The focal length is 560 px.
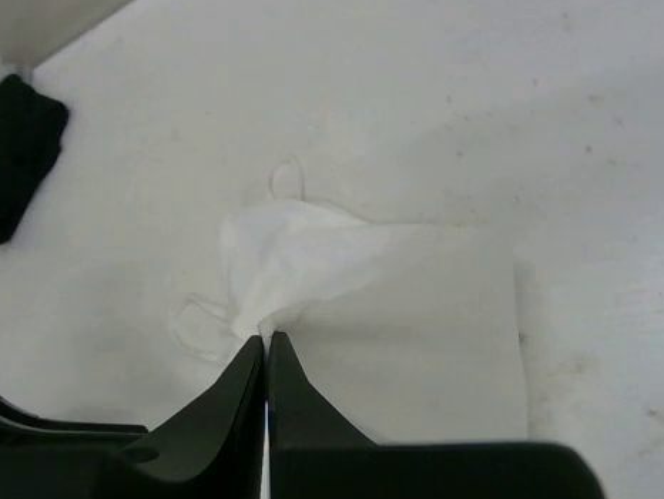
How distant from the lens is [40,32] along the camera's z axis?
752 mm

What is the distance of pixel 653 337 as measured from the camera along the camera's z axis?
0.270 m

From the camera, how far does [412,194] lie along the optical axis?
36.3 cm

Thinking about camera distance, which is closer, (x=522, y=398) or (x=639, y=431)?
(x=639, y=431)

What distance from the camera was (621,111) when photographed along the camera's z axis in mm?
307

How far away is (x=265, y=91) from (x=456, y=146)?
18.7cm

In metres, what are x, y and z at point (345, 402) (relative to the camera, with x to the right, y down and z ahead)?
(0.008, 0.092, 0.335)

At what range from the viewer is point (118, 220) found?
539 mm

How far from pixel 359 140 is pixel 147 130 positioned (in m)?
0.260

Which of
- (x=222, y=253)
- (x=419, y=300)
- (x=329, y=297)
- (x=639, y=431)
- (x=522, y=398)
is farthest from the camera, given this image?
(x=222, y=253)

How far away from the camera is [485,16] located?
0.370 meters

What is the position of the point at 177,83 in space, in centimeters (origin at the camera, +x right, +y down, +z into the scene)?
(-15.2, -16.3, 54.6)

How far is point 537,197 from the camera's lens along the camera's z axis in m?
0.318

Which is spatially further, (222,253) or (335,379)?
(222,253)

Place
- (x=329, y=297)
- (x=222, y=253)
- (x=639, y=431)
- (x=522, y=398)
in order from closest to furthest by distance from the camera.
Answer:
(x=639, y=431) → (x=522, y=398) → (x=329, y=297) → (x=222, y=253)

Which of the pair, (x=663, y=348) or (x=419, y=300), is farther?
(x=419, y=300)

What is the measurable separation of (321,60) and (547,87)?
17.9cm

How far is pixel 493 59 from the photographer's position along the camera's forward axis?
358 mm

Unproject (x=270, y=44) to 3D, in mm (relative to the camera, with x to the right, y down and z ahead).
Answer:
(-54, -174, 483)

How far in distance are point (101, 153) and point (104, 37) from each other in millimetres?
167

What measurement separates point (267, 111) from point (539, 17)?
211mm

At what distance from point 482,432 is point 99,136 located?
510mm

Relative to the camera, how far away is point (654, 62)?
0.305m
